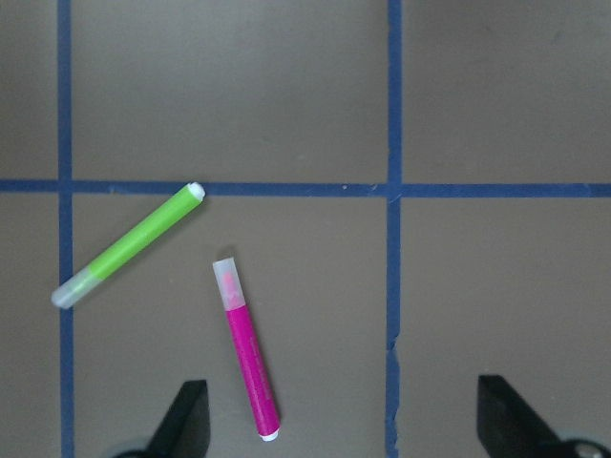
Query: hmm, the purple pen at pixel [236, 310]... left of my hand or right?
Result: left
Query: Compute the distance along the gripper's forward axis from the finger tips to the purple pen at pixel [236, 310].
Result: around 15.0 centimeters
